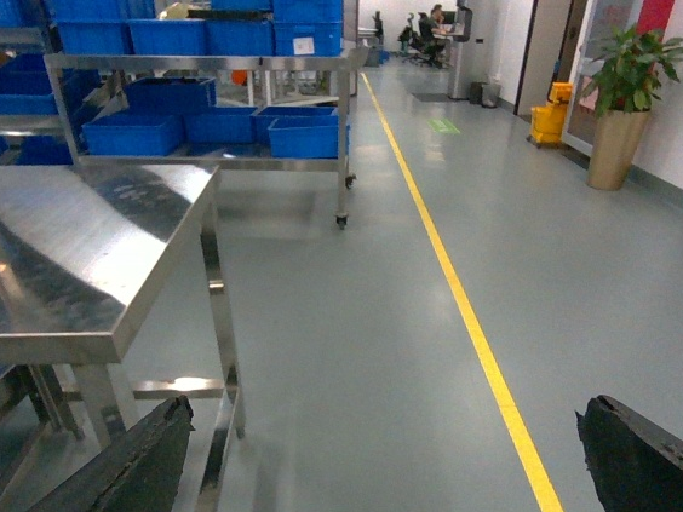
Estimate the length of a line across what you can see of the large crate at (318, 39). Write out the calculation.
True span ≈ 33.5 cm
Edge pixels: (276, 39), (342, 39)
Apparent span = 342 - 276 = 66 px
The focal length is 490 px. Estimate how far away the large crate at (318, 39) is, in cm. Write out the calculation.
Depth = focal length * true span / apparent span = 490 * 33.5 / 66 = 248.7 cm
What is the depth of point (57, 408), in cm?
132.5
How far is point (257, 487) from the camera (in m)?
1.281
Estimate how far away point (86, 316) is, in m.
0.521
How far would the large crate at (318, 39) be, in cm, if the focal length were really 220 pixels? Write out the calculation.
Depth = focal length * true span / apparent span = 220 * 33.5 / 66 = 111.7 cm
